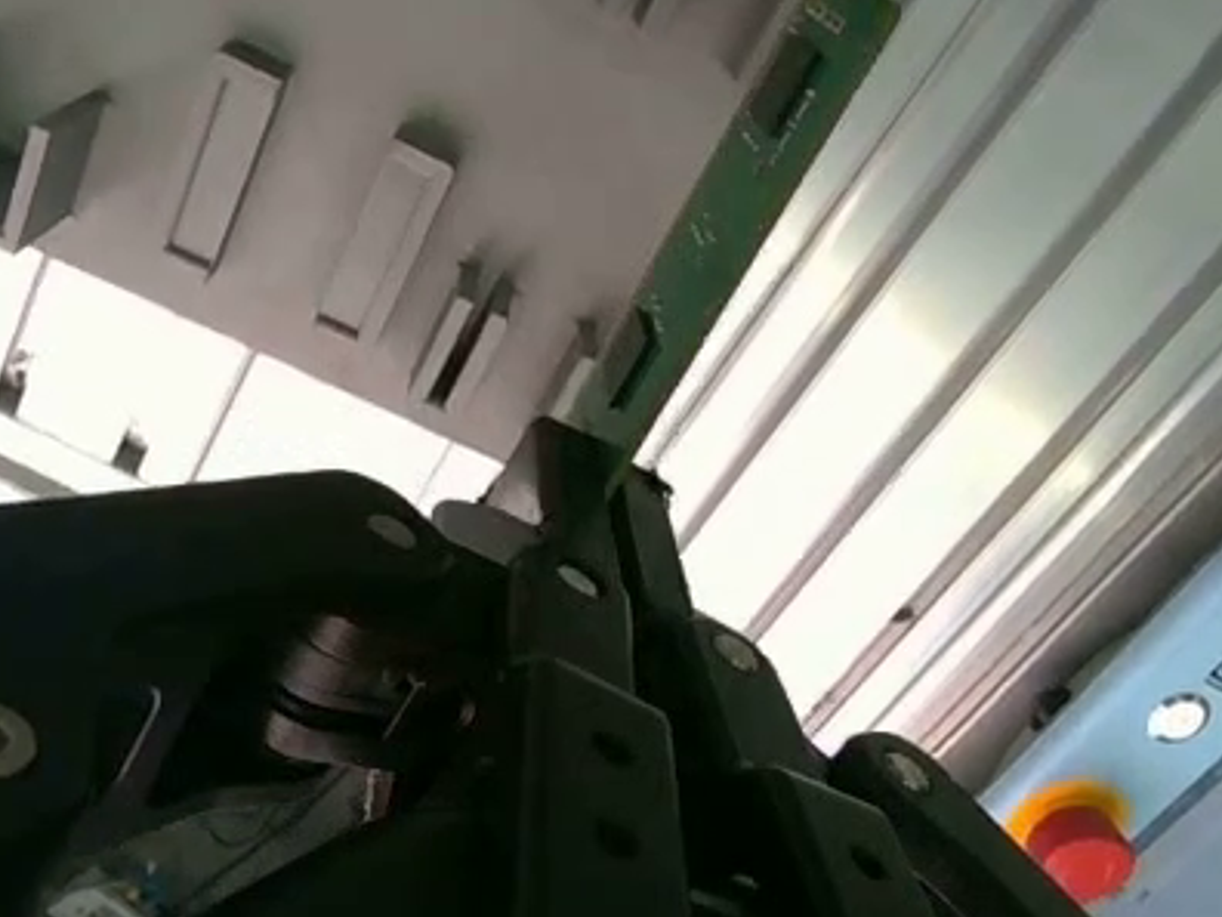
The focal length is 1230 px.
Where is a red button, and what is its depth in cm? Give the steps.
Location: (1078, 844)
Endpoints: (1049, 815), (1121, 887)
Apparent size = √((1121 - 1049)² + (887 - 815)²) = 102 px
Physical size ≈ 2.9 cm
Depth = focal length × physical size / apparent size = 1230 × 2.9 / 102 = 35.0 cm
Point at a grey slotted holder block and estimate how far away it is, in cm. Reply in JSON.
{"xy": [1, 196], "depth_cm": 30.5}
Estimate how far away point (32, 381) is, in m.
0.365
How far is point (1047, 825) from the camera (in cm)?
37.3
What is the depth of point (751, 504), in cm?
37.5
